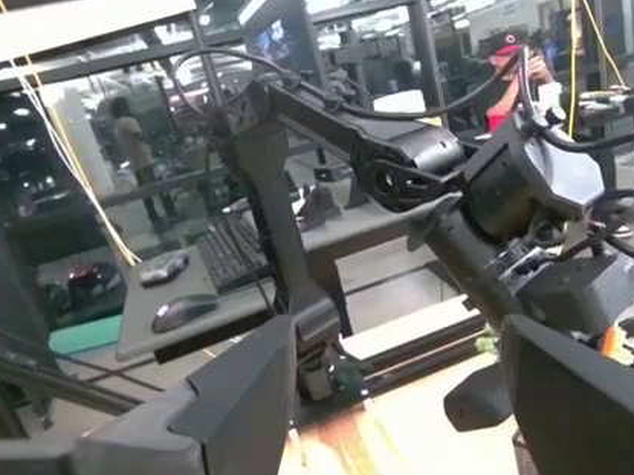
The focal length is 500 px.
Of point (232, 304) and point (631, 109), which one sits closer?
point (232, 304)

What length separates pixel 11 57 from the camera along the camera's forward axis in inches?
124.70

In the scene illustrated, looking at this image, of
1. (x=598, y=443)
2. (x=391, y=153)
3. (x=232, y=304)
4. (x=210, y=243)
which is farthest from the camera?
(x=210, y=243)

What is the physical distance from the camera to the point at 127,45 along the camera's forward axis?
338.7 centimetres

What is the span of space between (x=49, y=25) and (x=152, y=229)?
139.6 cm

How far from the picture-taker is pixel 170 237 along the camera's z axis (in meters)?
3.67

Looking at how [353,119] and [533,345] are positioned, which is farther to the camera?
[353,119]

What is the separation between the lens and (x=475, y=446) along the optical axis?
0.54m

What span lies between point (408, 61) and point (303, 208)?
2.98 metres

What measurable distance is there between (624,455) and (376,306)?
2.69 meters

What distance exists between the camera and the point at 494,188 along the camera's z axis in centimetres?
35.3

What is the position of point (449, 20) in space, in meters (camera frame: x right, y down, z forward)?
(0.980, -1.594, 3.587)

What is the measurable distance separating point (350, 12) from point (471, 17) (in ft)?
2.94

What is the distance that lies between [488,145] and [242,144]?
0.916 feet

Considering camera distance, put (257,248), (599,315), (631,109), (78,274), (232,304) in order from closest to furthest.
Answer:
1. (599,315)
2. (232,304)
3. (257,248)
4. (631,109)
5. (78,274)

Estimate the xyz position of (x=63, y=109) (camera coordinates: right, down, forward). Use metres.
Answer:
(-1.657, -0.842, 3.408)

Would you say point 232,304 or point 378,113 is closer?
point 378,113

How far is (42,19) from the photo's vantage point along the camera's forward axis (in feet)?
10.30

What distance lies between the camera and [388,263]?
3278mm

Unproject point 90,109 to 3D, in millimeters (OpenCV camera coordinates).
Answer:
(-1494, -852, 3437)

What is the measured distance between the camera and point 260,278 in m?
1.00

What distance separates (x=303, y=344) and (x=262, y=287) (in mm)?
358

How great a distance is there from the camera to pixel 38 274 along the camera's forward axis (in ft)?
11.52
